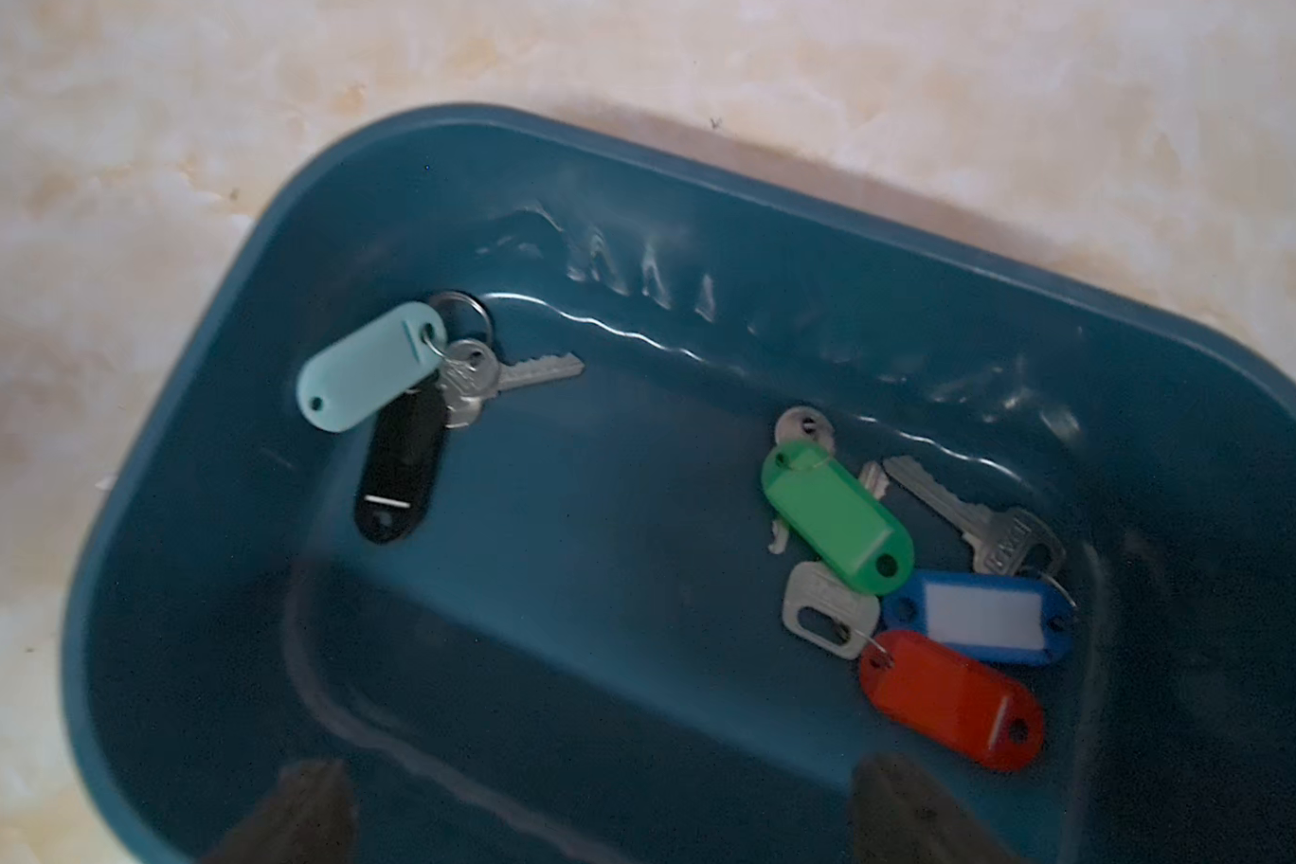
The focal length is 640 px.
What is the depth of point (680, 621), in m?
0.182
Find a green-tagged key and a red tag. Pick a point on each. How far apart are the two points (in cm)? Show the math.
Green-tagged key: pixel (819, 496), depth: about 18.2 cm
Red tag: pixel (951, 698), depth: about 16.8 cm
Difference across the image: about 5.7 cm
Depth difference = 18.2 - 16.8 = 1.4 cm
Straight-line distance = sqrt(difference across the image^2 + depth difference^2) = sqrt(5.7^2 + 1.4^2) = 5.9 cm
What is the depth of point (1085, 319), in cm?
13.3
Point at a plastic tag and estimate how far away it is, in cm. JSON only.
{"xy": [996, 619], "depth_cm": 17.3}
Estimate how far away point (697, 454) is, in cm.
19.4
